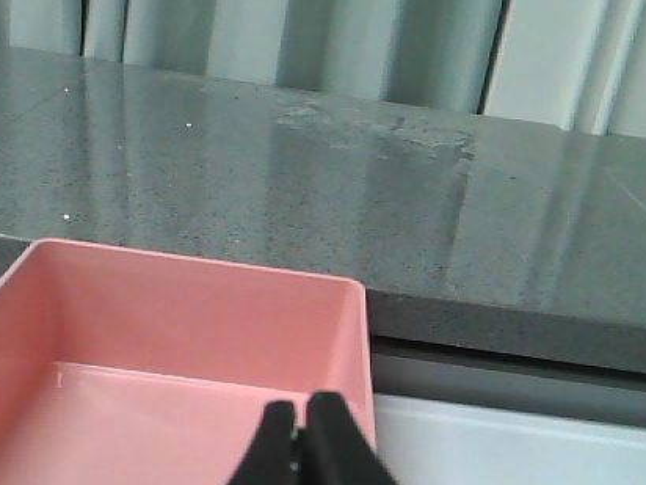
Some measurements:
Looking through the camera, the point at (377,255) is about 25 in away.
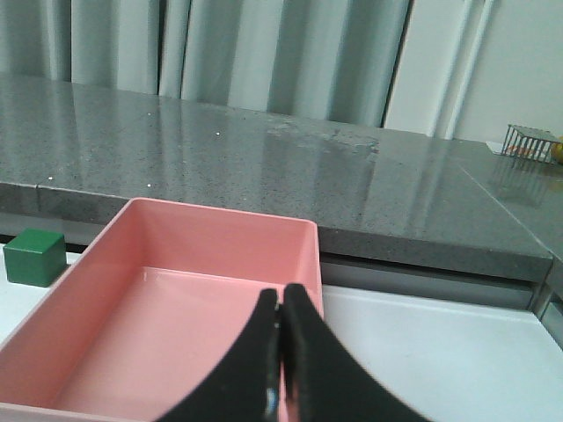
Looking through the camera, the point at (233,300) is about 22 in away.
